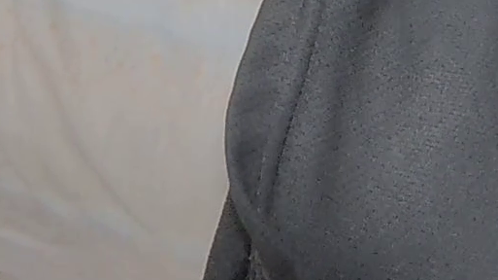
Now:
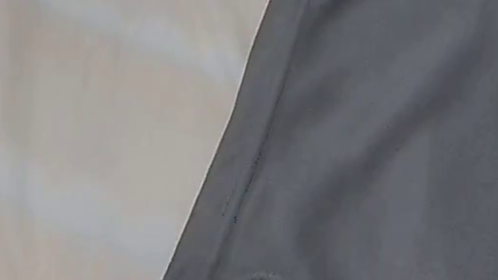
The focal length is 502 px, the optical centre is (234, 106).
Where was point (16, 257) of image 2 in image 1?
[51, 63]
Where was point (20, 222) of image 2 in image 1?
[55, 20]
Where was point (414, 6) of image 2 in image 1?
out of view
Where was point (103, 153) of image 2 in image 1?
out of view
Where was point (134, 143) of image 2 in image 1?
out of view
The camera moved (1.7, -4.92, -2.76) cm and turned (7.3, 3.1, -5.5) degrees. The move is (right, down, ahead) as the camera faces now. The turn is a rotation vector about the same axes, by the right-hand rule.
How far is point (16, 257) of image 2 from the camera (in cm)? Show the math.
Match in image 1: (51, 63)
Lens distortion: too large to triangulate
Depth ≈ 15.3 cm
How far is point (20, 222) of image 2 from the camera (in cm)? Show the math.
Match in image 1: (55, 20)
Lens distortion: too large to triangulate
Depth ≈ 15.6 cm
